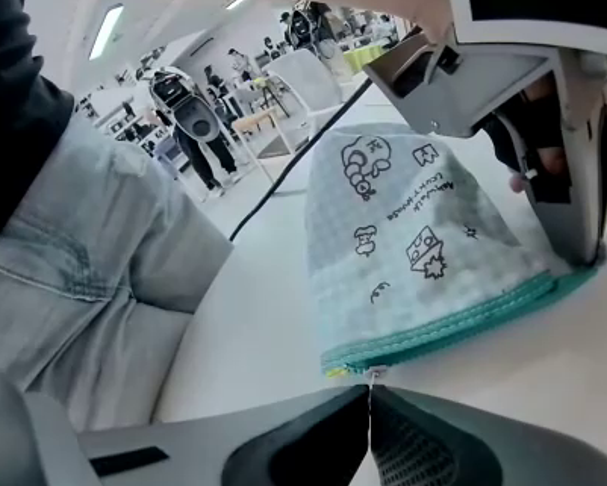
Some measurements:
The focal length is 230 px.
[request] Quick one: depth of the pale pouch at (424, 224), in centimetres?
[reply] Looks like 12.0 cm.
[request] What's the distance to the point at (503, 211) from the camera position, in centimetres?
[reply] 13.3 cm or so.
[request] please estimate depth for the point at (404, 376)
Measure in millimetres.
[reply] 102 mm, roughly.
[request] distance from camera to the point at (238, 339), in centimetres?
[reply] Roughly 18.5 cm from the viewpoint.
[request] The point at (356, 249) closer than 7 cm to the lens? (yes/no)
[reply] No
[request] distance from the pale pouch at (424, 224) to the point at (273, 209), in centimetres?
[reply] roughly 20.0 cm
